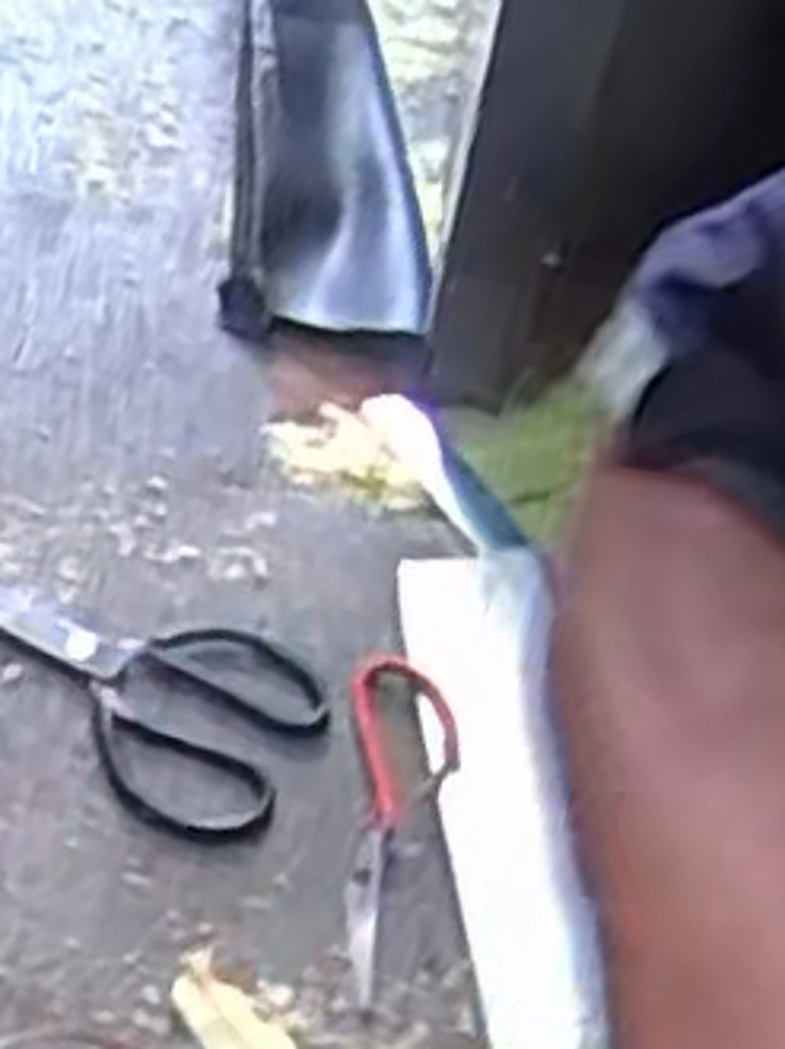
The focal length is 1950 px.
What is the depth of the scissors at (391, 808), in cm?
89.4
